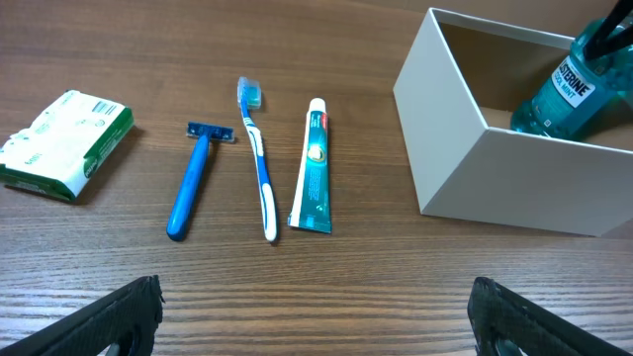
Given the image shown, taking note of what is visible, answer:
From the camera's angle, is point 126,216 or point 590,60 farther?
point 590,60

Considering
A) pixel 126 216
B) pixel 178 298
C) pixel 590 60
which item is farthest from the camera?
pixel 590 60

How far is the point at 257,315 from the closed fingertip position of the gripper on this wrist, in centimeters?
13.1

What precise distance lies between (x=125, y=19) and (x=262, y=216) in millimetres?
331

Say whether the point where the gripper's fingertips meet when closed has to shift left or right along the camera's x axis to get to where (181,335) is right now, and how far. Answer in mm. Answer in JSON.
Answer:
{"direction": "left", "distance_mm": 81}

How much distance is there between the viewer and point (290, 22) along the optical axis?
0.468 meters

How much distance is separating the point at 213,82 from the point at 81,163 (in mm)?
163

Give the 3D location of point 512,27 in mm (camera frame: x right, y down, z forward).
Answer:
(207, -160, 336)

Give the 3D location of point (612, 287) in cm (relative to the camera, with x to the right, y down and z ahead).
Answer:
(25.7, 9.4, 27.7)

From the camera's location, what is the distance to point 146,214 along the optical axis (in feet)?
0.780

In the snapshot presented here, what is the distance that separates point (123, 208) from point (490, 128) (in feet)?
0.863

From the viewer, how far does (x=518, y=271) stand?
26.8cm

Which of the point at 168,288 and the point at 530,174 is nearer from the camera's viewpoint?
the point at 168,288

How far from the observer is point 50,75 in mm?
310

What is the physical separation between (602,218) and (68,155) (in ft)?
1.437

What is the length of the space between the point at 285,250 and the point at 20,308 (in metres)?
0.161

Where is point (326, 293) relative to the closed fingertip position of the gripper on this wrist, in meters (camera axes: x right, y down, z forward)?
(0.008, 0.047, 0.131)

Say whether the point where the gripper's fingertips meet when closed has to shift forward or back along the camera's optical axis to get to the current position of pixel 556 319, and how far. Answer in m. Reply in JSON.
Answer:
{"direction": "back", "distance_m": 0.029}

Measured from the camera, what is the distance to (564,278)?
273mm

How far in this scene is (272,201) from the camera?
0.829 feet

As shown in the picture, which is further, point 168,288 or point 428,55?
point 428,55

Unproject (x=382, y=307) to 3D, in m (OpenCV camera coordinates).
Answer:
(0.046, 0.091, 0.227)

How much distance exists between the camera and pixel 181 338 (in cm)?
19.2

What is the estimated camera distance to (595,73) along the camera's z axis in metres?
0.288

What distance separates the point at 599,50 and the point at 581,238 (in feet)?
0.567

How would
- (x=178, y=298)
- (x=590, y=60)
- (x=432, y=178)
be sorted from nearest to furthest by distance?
(x=178, y=298) → (x=432, y=178) → (x=590, y=60)

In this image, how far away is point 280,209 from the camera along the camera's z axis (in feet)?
0.861
